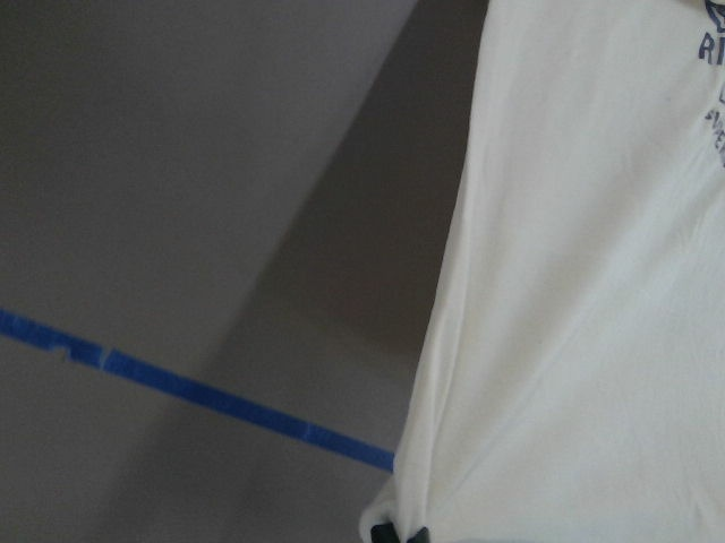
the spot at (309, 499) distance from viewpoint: 25.6 cm
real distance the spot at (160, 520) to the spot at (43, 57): 20.1 cm
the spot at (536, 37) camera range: 24.3 cm
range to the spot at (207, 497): 24.3 cm
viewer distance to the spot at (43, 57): 20.1 cm
